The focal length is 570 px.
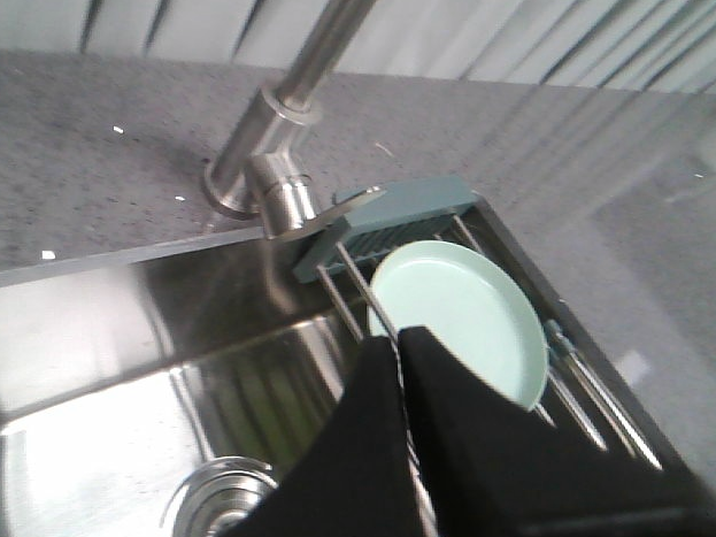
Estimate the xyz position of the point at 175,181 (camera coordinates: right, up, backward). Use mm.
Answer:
(-125, 60, -381)

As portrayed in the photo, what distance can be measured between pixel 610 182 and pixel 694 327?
0.855ft

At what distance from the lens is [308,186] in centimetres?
36.0

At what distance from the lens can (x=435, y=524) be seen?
3.37 inches

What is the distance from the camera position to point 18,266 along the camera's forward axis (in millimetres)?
293

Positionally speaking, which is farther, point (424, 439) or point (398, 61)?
point (398, 61)

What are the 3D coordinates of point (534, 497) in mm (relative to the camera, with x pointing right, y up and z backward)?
(18, -23, -60)

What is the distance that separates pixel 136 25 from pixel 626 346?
0.551 meters

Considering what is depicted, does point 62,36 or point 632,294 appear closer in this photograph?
point 62,36

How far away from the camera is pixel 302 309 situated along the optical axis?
58.0 centimetres

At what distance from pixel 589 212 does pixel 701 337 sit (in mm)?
202

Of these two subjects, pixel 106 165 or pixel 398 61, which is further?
pixel 398 61

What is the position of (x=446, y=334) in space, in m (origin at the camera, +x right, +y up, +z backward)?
(0.084, -0.062, -0.545)

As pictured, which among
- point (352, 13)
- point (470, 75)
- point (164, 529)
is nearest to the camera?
point (352, 13)

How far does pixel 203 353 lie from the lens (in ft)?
1.771

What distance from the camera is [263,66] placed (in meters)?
0.533

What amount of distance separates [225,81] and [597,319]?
447 mm

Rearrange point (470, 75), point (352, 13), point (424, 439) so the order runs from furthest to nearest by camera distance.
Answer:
1. point (470, 75)
2. point (352, 13)
3. point (424, 439)

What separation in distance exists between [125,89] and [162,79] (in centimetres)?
3.4

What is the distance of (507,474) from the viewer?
6.7 centimetres

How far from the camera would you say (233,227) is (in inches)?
15.42

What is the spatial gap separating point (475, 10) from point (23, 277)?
528mm

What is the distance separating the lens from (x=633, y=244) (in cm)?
78.3
